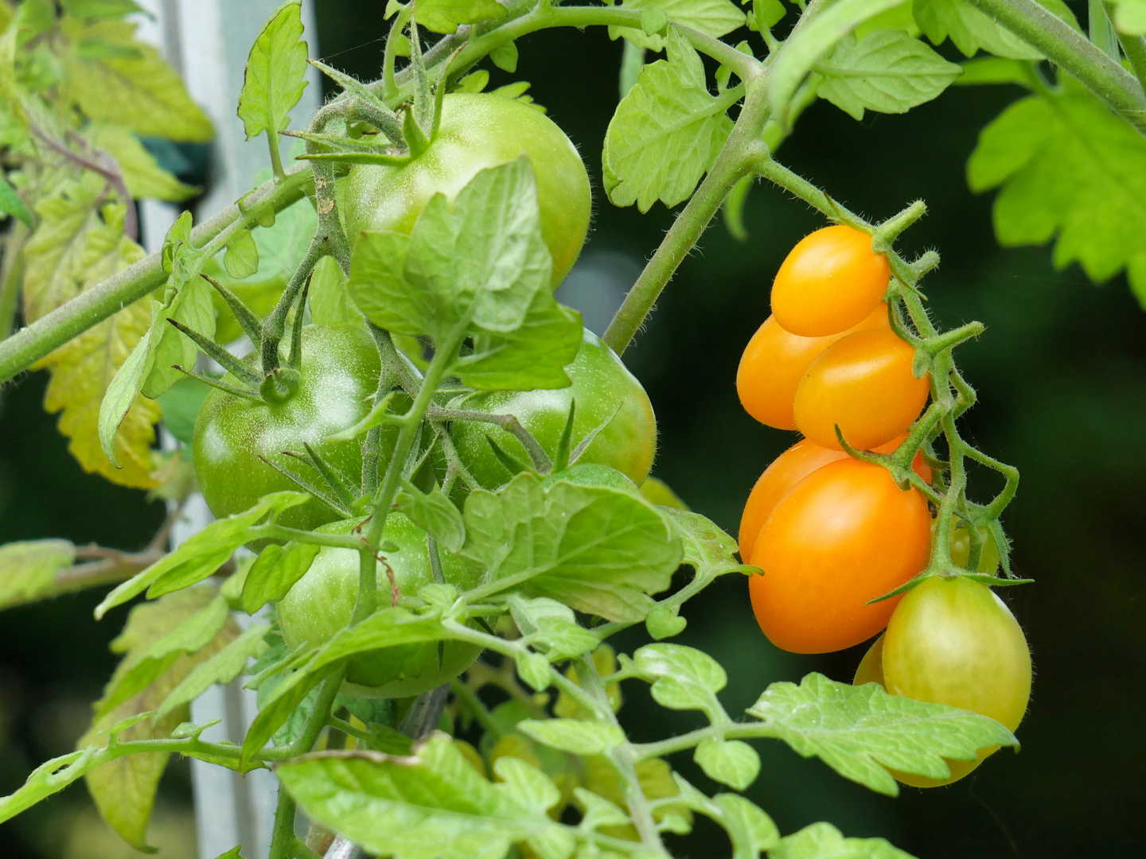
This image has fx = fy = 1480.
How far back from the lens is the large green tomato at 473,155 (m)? 0.351 meters.
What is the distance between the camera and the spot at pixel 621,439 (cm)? 38.2 centimeters.
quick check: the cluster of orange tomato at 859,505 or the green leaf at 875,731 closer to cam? The green leaf.
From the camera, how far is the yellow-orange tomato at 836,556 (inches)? 14.1 inches.
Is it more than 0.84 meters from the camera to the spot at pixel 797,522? No.
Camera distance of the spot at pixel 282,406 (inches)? 15.0 inches.
